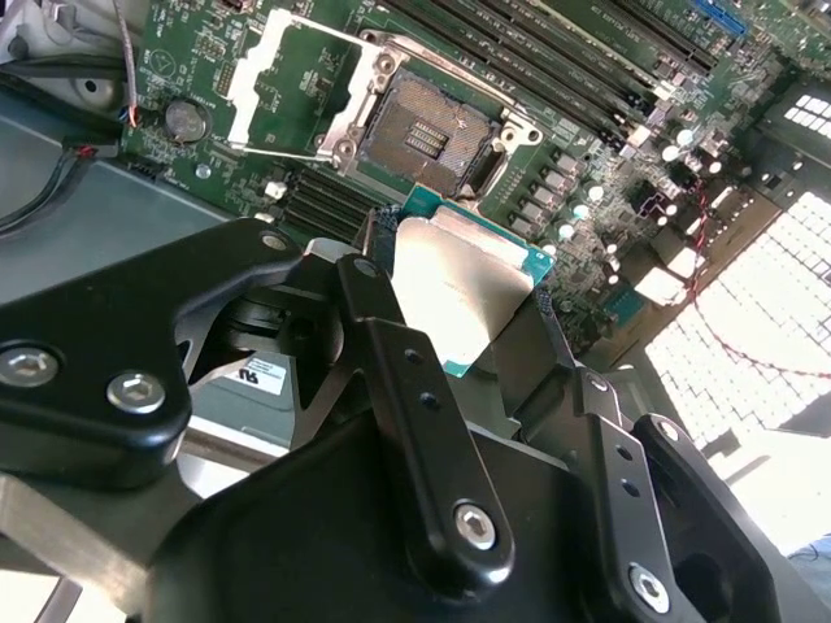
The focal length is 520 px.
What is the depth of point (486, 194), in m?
0.282
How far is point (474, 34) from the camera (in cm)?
24.1
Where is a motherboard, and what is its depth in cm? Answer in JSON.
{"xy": [566, 120], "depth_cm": 26.5}
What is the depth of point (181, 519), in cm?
6.1
